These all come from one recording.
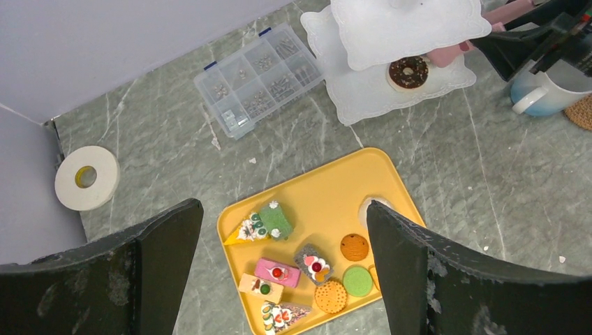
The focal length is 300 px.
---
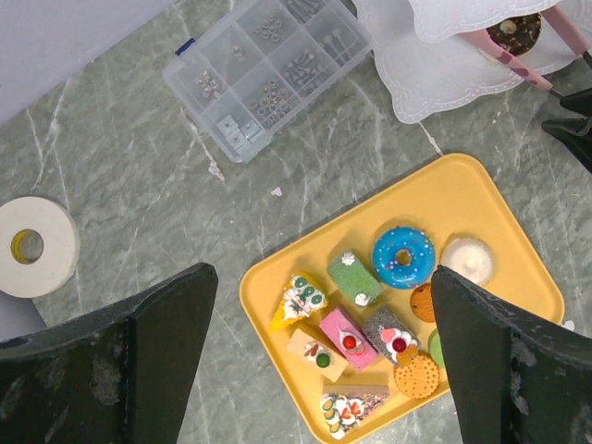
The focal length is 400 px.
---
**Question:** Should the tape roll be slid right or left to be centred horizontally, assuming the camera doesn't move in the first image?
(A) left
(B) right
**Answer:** B

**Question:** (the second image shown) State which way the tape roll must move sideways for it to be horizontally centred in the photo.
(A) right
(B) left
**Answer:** A

